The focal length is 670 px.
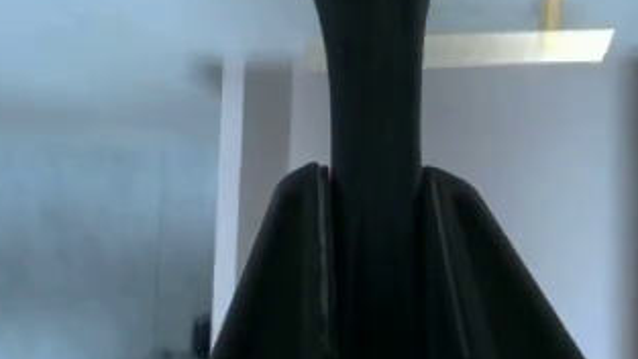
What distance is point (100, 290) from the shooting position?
1070 mm

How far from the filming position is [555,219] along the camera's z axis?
23.45 inches

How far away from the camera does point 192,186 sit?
1038mm

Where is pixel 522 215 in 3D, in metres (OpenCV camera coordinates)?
(0.185, 0.032, 0.602)

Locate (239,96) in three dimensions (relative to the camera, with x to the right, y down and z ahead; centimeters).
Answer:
(-6.1, -6.4, 52.3)

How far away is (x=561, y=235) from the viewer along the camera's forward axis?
0.593 metres

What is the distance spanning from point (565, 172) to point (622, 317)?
0.447 ft

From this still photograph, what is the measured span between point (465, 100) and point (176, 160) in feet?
1.883

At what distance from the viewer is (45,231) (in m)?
1.099

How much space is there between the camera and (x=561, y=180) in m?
0.596

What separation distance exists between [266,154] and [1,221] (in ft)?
2.464

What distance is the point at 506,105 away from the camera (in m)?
0.606

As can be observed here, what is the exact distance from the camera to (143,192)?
1058mm

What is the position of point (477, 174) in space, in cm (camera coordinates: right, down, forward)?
(14.5, -0.5, 60.7)

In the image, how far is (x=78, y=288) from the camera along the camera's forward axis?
1082mm
